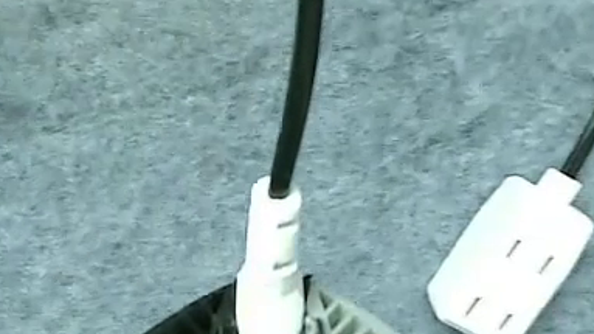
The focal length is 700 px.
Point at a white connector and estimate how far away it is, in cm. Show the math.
Location: (521, 246)
Opposite edges: (460, 331), (569, 178)
Span in pixels = √((569 − 460)² + (331 − 178)²) = 188 px
Physical span ≈ 5.7 cm
Distance from the camera = focal length × physical span / span in pixels = 700 × 5.7 / 188 = 21.2 cm
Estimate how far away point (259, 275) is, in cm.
12.4
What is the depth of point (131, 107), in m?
0.22
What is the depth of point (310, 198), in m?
0.23
